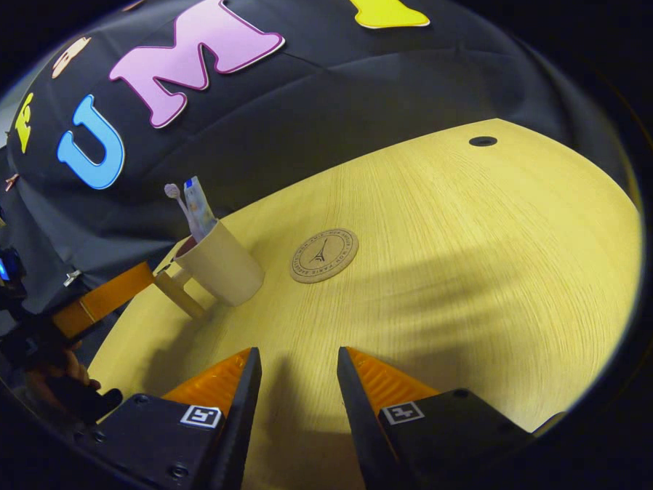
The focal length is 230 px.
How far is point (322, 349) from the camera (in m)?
0.181
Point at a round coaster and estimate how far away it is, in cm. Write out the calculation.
Pixel: (323, 256)
Endpoints: (290, 272), (356, 239)
Span in pixels = sqrt((356 - 290)**2 + (272 - 239)**2) = 74 px
Actual span ~ 9.5 cm
Depth = focal length * actual span / span in pixels = 230 * 9.5 / 74 = 29.5 cm
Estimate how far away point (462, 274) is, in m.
0.155
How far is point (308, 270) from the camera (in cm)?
27.8
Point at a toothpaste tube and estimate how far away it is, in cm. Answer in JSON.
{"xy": [197, 205], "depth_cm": 26.7}
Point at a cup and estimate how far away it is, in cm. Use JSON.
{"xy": [214, 259], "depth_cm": 26.9}
